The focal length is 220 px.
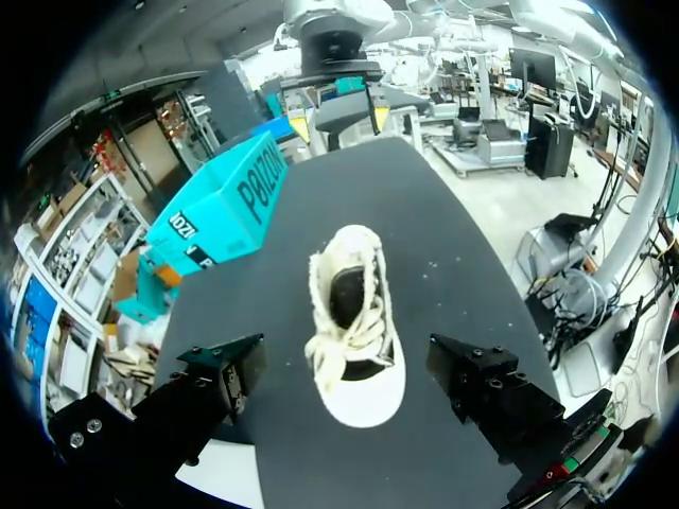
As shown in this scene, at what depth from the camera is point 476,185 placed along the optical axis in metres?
1.512

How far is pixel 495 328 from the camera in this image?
0.733 ft

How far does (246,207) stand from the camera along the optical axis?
41.6 cm

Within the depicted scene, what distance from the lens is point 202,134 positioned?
2.587 metres

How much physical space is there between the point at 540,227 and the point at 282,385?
1128mm

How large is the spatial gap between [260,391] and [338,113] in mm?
1438

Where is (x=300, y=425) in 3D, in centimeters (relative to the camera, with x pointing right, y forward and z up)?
(-5.8, 21.1, -19.4)

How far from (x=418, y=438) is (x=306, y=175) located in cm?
66.0

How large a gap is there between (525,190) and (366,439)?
1991 mm

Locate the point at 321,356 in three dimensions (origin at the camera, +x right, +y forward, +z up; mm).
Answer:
(-25, 192, -86)

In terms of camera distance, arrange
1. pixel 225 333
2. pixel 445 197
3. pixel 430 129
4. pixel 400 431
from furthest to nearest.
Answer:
pixel 430 129, pixel 445 197, pixel 225 333, pixel 400 431

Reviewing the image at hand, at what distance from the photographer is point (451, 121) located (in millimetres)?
2453

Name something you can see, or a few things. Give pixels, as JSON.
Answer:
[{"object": "sneaker", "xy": [355, 319]}]

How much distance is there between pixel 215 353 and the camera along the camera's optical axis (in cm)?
7.5

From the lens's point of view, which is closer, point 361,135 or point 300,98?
point 300,98

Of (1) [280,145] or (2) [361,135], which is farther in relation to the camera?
(2) [361,135]

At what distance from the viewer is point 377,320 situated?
19.5 centimetres

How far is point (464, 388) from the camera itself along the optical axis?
0.069m
